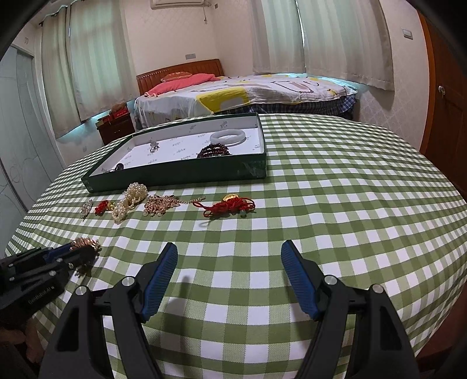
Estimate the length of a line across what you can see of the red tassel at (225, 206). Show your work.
True size ~ 5.1 cm
Edge pixels: (204, 209), (255, 204)
Size in the image = sqrt((255 - 204)**2 + (209 - 204)**2) = 51 px
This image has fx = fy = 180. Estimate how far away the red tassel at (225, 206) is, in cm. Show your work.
Depth = focal length * true size / size in the image = 180 * 5.1 / 51 = 18.0 cm
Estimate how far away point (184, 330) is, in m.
0.095
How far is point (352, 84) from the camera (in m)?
1.046
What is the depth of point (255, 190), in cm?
20.6
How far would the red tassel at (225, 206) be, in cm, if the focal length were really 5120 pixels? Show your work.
Depth = focal length * true size / size in the image = 5120 * 5.1 / 51 = 512.0 cm
